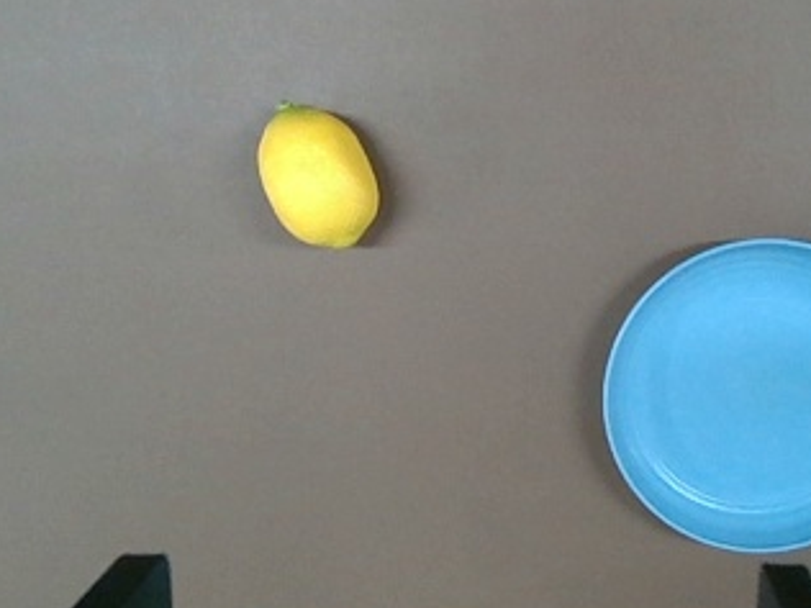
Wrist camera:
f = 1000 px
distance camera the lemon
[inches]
22.4 inches.
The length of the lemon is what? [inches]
3.7 inches.
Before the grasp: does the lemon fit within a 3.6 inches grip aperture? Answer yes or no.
Yes.
